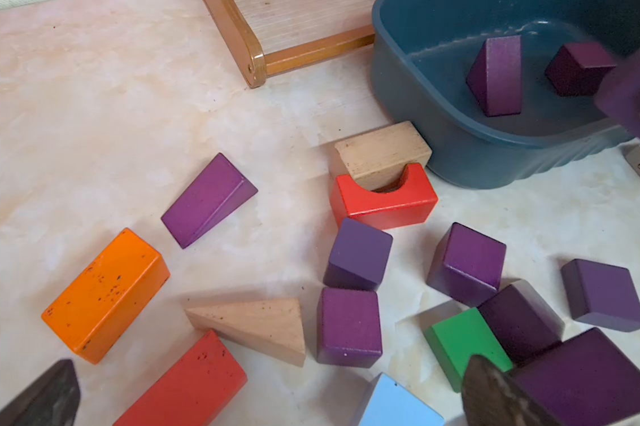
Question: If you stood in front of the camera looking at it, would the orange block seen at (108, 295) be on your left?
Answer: No.

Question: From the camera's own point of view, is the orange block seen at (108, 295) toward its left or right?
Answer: Left.

